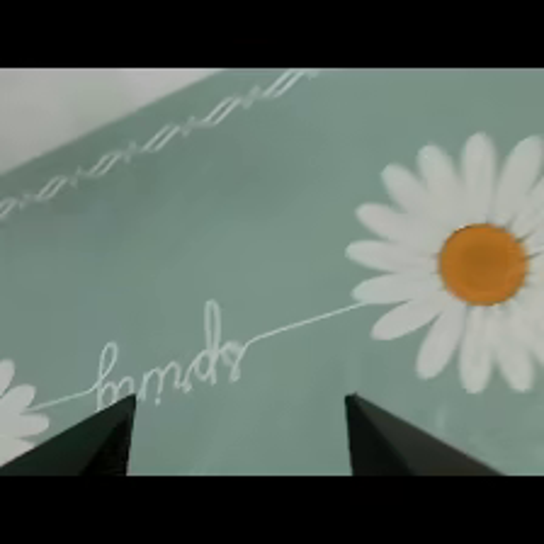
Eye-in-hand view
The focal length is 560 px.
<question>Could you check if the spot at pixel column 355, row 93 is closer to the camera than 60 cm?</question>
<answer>yep</answer>
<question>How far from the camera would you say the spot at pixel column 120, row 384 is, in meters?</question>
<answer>It's 0.331 m away.</answer>
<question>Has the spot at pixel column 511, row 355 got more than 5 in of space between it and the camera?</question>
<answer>yep</answer>
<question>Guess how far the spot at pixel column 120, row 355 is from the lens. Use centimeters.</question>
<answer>I'd say 32.9 cm.</answer>
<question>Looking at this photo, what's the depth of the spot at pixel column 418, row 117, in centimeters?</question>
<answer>Roughly 27.5 cm from the viewpoint.</answer>
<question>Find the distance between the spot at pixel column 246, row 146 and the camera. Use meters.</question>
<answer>Depth: 0.299 m.</answer>
